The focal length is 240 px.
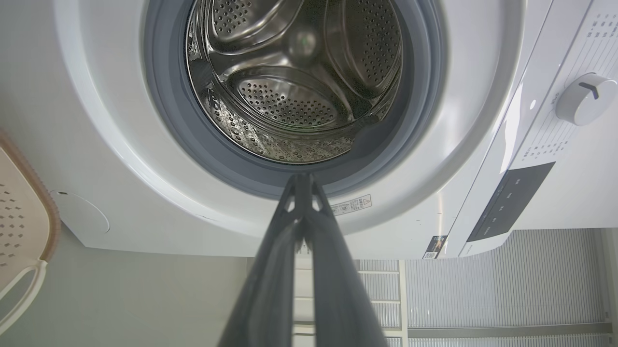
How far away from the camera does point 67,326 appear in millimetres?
452

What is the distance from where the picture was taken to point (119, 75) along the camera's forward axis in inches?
11.02

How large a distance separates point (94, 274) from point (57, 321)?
10.4 centimetres

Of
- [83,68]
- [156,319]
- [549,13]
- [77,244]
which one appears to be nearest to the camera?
[549,13]

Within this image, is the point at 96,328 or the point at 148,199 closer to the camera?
the point at 148,199

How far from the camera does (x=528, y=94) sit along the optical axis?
10.00 inches

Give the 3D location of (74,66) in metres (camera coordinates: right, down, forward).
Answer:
(-0.266, -0.116, 0.261)

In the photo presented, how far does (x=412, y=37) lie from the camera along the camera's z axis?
0.792ft

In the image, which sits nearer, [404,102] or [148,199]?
[404,102]

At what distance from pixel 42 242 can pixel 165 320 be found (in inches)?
23.80

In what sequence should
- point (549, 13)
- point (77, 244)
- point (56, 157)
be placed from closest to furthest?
point (549, 13) → point (56, 157) → point (77, 244)

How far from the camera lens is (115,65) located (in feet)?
0.895

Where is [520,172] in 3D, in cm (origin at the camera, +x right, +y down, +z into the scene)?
(29.4, 0.7, 31.8)

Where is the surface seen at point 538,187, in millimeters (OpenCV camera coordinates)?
(352, 31, 347)

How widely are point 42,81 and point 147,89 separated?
120 millimetres

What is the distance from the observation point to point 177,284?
82.6cm

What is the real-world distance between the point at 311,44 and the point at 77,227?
0.630 meters

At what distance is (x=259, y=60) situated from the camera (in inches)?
24.57

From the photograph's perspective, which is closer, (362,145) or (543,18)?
(543,18)

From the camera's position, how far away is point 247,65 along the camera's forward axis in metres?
0.636

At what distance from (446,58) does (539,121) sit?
0.476 ft

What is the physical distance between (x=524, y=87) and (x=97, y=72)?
1.608 feet

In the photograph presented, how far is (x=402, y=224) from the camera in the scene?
0.371 meters
